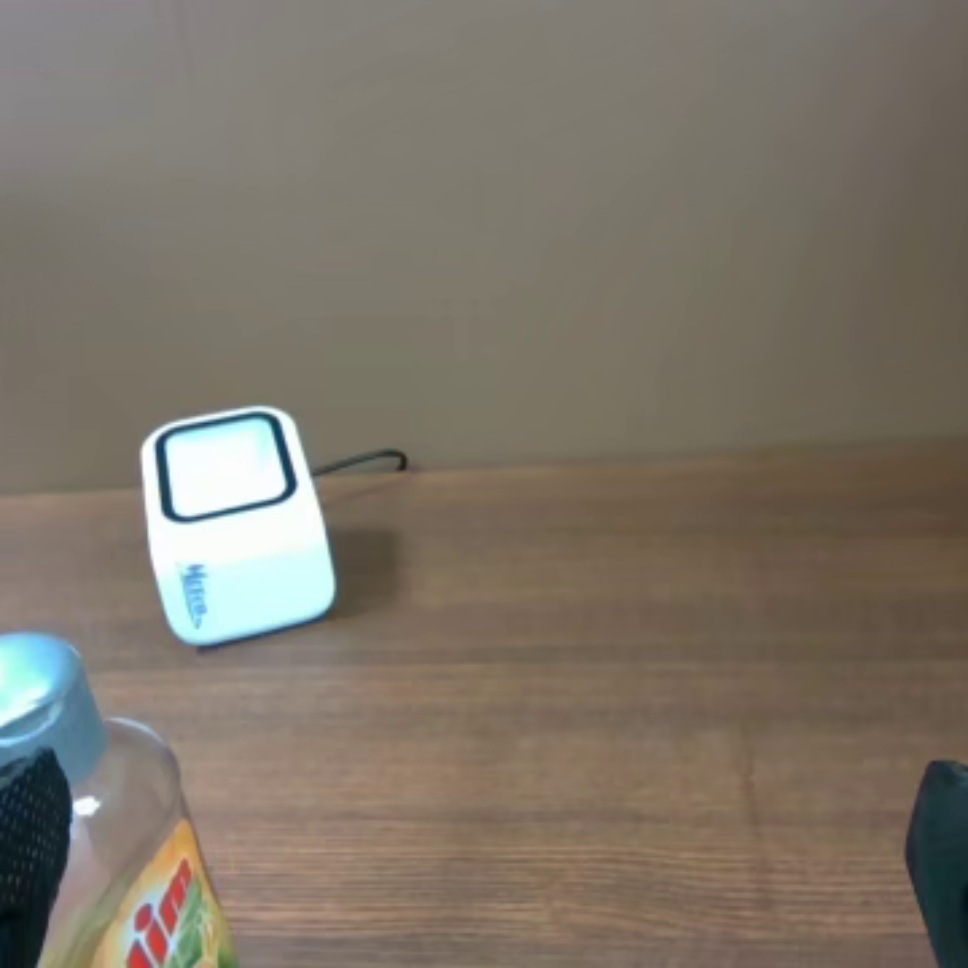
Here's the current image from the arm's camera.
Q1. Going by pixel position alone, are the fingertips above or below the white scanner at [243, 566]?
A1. below

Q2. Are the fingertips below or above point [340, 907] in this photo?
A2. above

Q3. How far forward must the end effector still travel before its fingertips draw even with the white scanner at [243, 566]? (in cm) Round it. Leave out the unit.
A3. 32

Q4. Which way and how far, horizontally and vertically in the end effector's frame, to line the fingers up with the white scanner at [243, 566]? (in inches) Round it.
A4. left: 5 and down: 6

